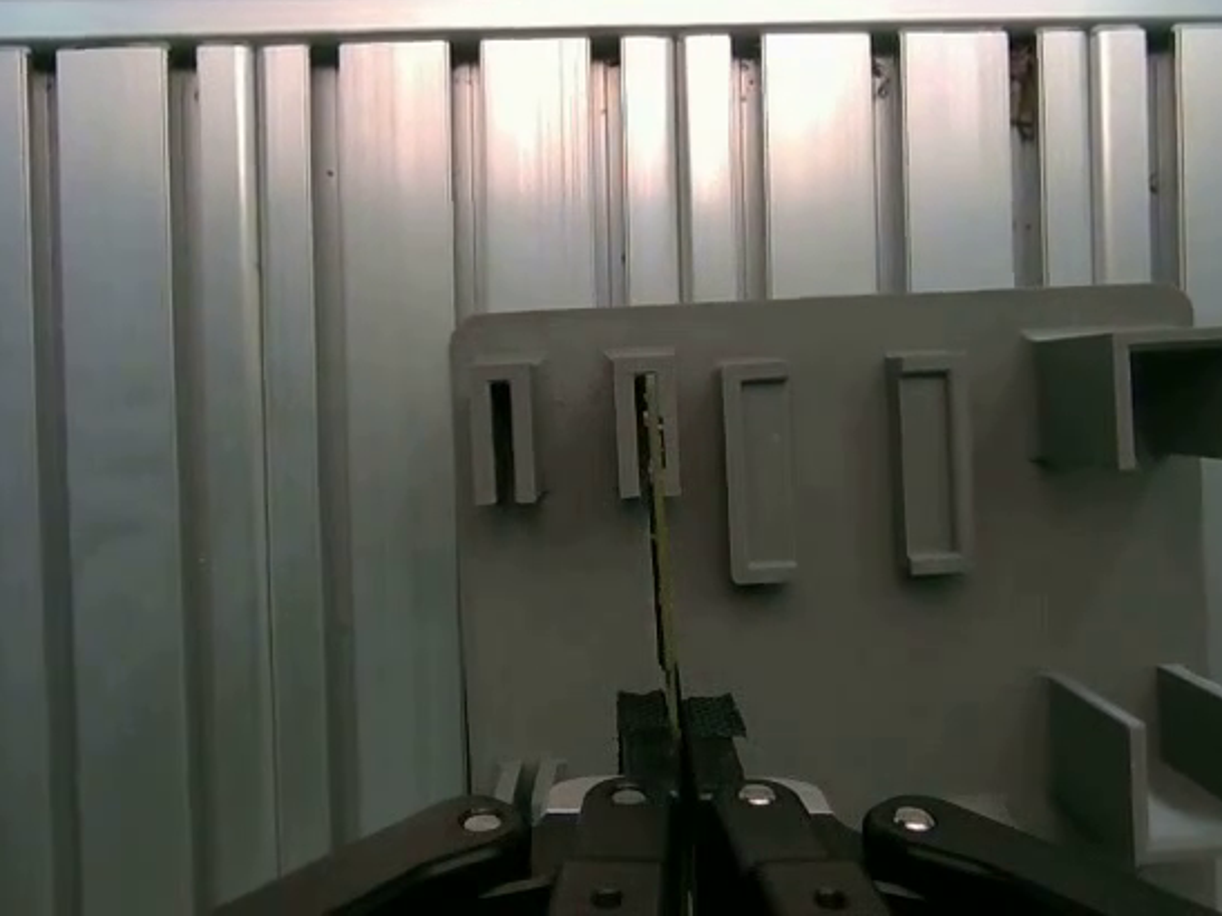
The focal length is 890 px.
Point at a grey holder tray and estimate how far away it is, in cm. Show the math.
Pixel: (937, 492)
Edges: (464, 604), (1200, 572)
Size in the image = √((1200 − 464)² + (604 − 572)²) = 737 px
Physical size ≈ 20.5 cm
Distance = focal length × physical size ÷ size in the image = 890 × 20.5 ÷ 737 = 24.8 cm
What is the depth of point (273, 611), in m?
0.25
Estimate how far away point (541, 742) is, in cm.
24.3
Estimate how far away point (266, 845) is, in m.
0.25
